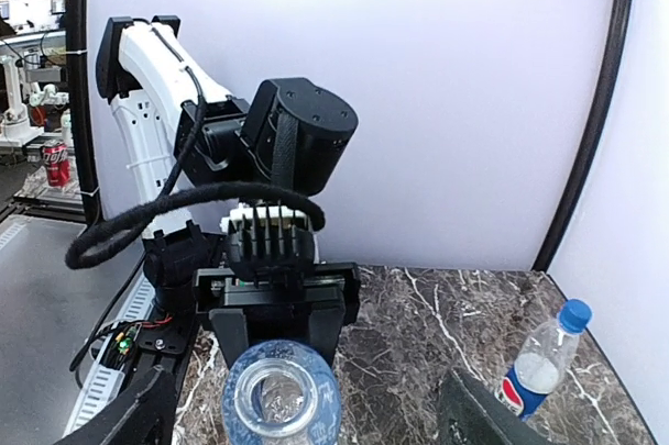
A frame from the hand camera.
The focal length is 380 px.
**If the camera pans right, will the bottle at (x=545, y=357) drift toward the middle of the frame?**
Yes

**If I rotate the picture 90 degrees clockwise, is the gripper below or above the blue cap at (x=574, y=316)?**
Above

